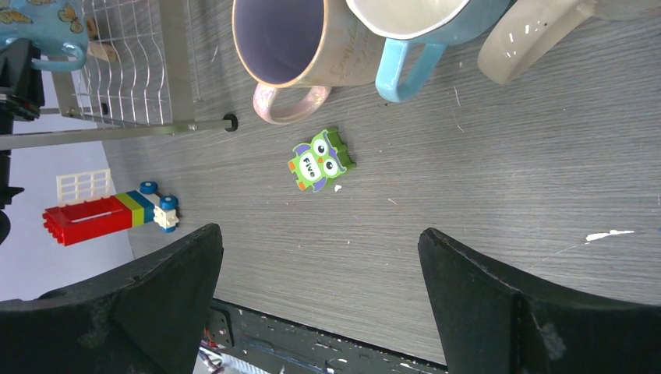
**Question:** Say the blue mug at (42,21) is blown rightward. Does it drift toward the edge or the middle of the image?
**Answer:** the middle

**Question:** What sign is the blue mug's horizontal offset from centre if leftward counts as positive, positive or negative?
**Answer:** positive

